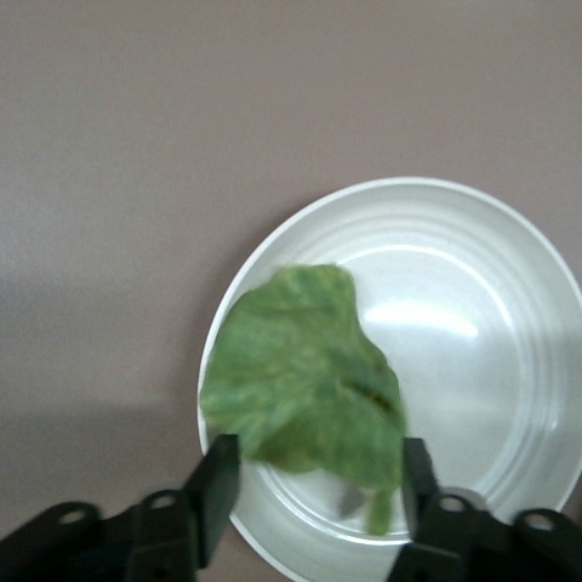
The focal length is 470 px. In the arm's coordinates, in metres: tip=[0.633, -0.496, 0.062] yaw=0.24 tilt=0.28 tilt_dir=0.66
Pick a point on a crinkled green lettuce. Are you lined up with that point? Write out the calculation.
Crinkled green lettuce: at (302, 387)
Spot straight below the gripper: (306, 449)
Offset right in the picture ≈ -0.001 m
Offset up in the picture ≈ 0.026 m
Picture right, in the arm's axes = (cos(yaw), sin(yaw)) = (cos(0.24), sin(0.24)) = (0.971, 0.238)
Picture up, in the arm's axes = (-sin(yaw), cos(yaw)) = (-0.238, 0.971)
Move = offset right × picture right + offset up × picture up = -0.001 × (0.971, 0.238) + 0.026 × (-0.238, 0.971) = (-0.007, 0.025) m
Target = tip + move = (0.633, -0.496) + (-0.007, 0.025) = (0.626, -0.471) m
Distance to move = √((-0.007)² + 0.025²) = 0.026 m
Lined up (within 0.02 m)? 0.026 ≥ 0.02, so no
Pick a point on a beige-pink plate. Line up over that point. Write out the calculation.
Beige-pink plate: at (503, 352)
Spot straight below the gripper: (306, 449)
Offset right in the picture ≈ 0.110 m
Offset up in the picture ≈ 0.033 m
Picture right, in the arm's axes = (cos(yaw), sin(yaw)) = (cos(0.24), sin(0.24)) = (0.971, 0.238)
Picture up, in the arm's axes = (-sin(yaw), cos(yaw)) = (-0.238, 0.971)
Move = offset right × picture right + offset up × picture up = 0.110 × (0.971, 0.238) + 0.033 × (-0.238, 0.971) = (0.099, 0.058) m
Target = tip + move = (0.633, -0.496) + (0.099, 0.058) = (0.732, -0.438) m
Distance to move = √(0.099² + 0.058²) = 0.115 m
Lined up before the move (within 0.02 m)? 0.115 ≥ 0.02, so no
